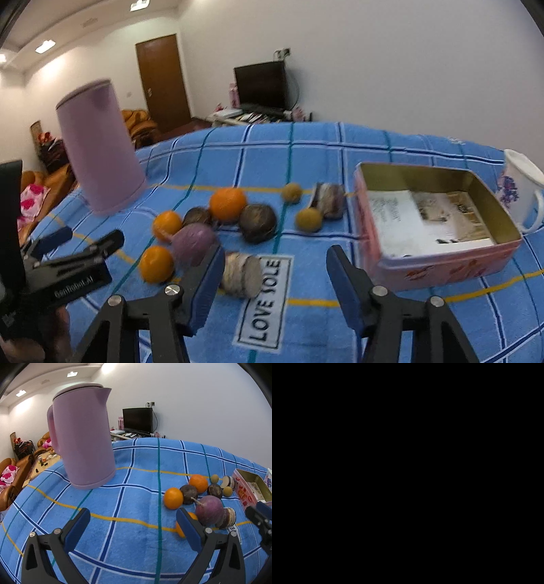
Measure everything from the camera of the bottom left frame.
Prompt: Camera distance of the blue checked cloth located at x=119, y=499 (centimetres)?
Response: about 19.3 cm

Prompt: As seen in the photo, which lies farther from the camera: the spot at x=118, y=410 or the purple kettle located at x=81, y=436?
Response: the spot at x=118, y=410

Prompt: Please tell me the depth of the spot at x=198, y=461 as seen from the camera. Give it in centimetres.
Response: about 26.6 cm

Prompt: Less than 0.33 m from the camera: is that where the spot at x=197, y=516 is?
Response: yes

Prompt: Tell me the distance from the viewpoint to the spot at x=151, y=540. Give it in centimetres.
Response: about 12.8 cm

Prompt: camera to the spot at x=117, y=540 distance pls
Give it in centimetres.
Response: about 13.0 cm

